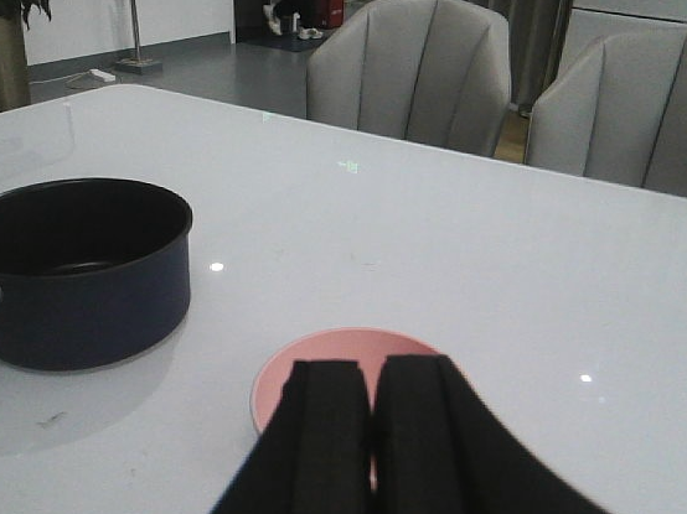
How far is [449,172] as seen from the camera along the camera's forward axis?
861mm

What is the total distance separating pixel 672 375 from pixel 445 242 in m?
0.261

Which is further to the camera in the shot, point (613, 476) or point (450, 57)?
point (450, 57)

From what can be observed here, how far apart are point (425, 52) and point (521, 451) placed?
1.433 metres

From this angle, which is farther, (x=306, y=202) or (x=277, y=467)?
(x=306, y=202)

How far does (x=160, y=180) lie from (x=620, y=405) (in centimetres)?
58.2

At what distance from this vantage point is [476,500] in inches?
3.03

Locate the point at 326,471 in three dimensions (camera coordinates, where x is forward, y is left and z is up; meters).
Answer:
(0.084, 0.002, -0.029)

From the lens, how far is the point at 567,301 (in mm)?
581

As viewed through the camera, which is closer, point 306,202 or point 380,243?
point 380,243

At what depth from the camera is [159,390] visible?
0.443m

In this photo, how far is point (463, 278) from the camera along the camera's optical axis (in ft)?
1.998

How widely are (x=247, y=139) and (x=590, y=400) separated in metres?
0.647

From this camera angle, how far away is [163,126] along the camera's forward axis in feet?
3.139

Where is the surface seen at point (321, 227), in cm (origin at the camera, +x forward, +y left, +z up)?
(68.6, 2.4, 3.4)

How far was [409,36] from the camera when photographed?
1416mm

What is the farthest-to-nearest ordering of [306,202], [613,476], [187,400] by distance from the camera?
1. [306,202]
2. [187,400]
3. [613,476]

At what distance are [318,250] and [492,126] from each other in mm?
765

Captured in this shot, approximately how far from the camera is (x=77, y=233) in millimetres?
558

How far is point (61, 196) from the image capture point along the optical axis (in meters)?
0.535

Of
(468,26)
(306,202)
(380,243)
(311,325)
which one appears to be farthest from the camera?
(468,26)

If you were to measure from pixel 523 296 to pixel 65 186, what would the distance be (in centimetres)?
42.8

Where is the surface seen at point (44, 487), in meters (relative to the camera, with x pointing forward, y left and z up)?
(0.368, 0.175, -0.134)
